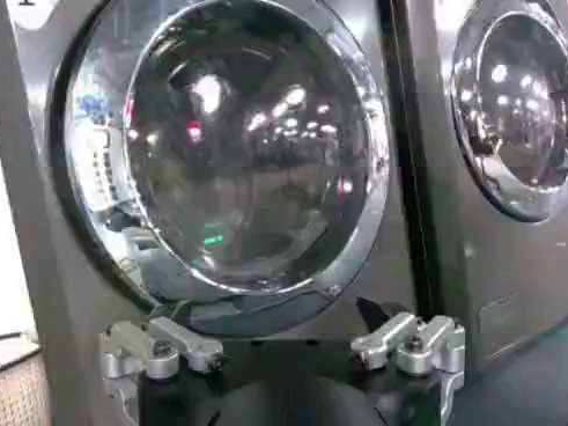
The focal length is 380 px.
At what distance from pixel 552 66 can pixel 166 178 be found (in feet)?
3.523

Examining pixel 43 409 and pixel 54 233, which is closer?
pixel 54 233

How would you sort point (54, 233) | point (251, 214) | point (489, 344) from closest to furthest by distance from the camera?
point (54, 233), point (251, 214), point (489, 344)

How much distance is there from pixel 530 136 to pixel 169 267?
3.240 ft

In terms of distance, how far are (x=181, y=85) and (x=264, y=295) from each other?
327 mm

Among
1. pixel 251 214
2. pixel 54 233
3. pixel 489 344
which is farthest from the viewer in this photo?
pixel 489 344

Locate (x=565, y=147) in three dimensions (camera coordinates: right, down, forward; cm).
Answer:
(74.5, -17.3, 105.7)

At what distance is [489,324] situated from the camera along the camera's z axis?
86.9 cm

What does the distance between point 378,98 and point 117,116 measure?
1.436ft

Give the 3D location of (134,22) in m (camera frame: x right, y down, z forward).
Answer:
(-0.184, -0.234, 0.459)

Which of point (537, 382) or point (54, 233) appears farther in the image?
point (537, 382)

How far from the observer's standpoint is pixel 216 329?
1.720 feet

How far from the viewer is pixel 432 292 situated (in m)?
0.828

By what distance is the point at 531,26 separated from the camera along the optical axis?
3.299ft

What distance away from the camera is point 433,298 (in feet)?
2.712

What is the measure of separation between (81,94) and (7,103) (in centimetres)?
8.1

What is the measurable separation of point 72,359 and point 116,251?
0.142 m

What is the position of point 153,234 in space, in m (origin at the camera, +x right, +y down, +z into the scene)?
(-0.164, 0.027, 0.470)

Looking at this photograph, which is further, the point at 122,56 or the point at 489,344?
the point at 489,344

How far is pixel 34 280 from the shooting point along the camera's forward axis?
438 mm

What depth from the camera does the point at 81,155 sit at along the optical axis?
43.2 centimetres

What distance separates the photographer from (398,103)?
839mm

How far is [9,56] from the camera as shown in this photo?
1.329ft
